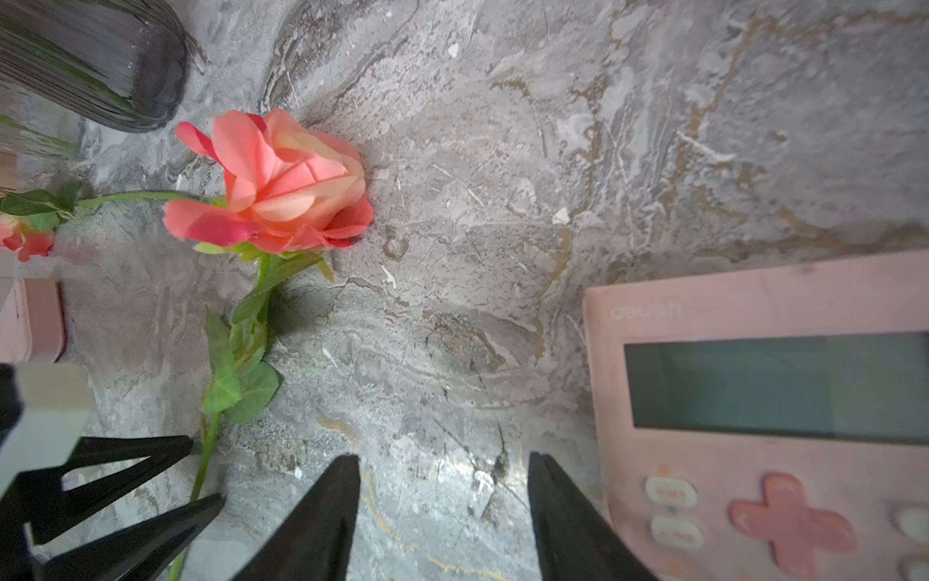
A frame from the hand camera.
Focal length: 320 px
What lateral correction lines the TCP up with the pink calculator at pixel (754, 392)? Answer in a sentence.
Measured sideways from the fingers, the position of the pink calculator at pixel (754, 392) is 8.0cm to the right.

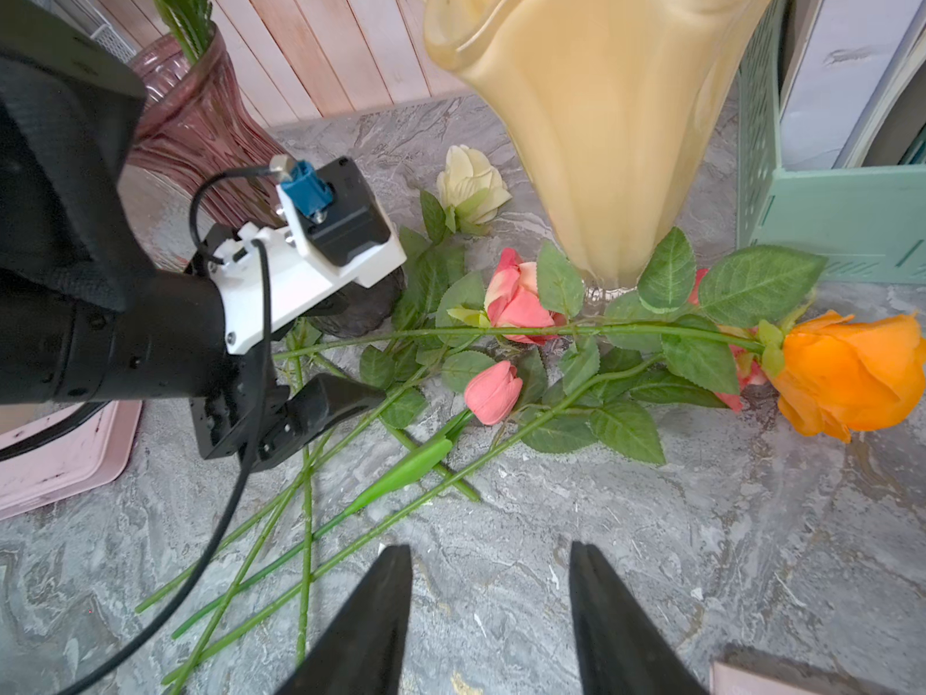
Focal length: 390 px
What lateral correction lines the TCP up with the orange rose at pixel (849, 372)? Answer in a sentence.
Measured sideways from the fingers, the position of the orange rose at pixel (849, 372) is 17.6cm to the right.

